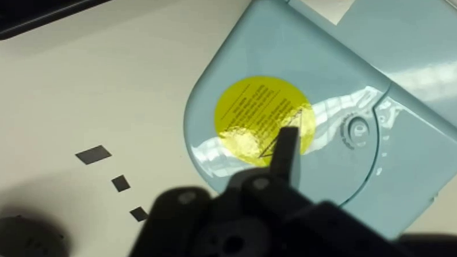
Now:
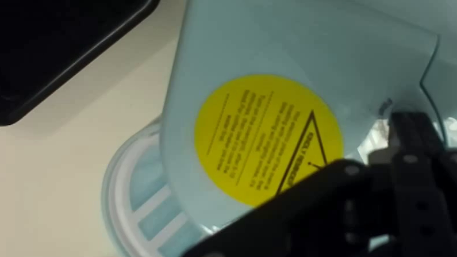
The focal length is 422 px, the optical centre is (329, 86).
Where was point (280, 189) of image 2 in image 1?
[265, 152]
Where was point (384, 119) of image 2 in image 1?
[344, 124]
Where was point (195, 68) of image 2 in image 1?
[232, 62]
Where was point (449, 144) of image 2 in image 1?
[379, 148]
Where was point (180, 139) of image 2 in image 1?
[205, 105]
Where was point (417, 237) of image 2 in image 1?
on the gripper
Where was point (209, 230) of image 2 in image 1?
[205, 170]
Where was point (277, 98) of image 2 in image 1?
[281, 94]
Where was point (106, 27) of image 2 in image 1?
out of view
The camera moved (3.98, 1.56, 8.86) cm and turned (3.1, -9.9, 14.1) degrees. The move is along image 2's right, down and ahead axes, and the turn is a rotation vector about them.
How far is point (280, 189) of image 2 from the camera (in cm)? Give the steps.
Same point in image 1: (265, 152)
Lens distortion: small
With the camera's turn undone = (265, 152) rotated by (-3.1, 9.9, -14.1) degrees = (358, 180)
Disparity in x = 358 - 280 = 78 px
Pixels from centre = 358 - 329 = 29 px
Depth = (focal length * move right - pixels from centre * move ahead) / disparity = (422 * 3.98 - 29 * 8.86) / 78 = (1679.56 - 256.94) / 78 = 1422.62 / 78 = 18.2 cm
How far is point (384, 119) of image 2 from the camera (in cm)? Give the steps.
Same point in image 1: (344, 124)
Lens distortion: small
With the camera's turn undone = (344, 124) rotated by (-3.1, 9.9, -14.1) degrees = (430, 134)
Disparity in x = 430 - 384 = 46 px
Pixels from centre = 430 - 329 = 101 px
Depth = (focal length * move right - pixels from centre * move ahead) / disparity = (422 * 3.98 - 101 * 8.86) / 46 = (1679.56 - 894.86) / 46 = 784.7 / 46 = 17.1 cm
